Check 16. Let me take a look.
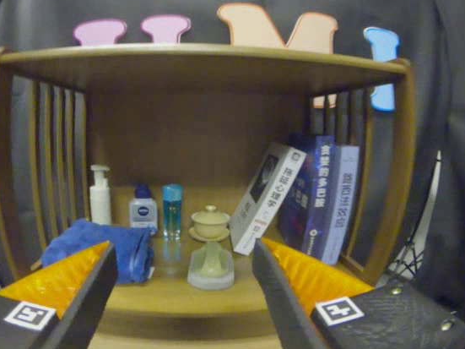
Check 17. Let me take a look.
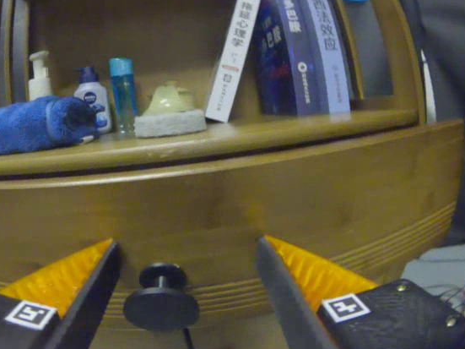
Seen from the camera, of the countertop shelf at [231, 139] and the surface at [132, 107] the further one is the surface at [132, 107].
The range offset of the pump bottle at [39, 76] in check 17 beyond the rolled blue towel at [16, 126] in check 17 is 16 cm.
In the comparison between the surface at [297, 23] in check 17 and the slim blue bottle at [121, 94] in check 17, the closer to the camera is the surface at [297, 23] in check 17.
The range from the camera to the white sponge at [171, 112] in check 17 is 26 cm.
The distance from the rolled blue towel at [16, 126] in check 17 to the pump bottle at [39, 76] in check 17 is 25 cm.
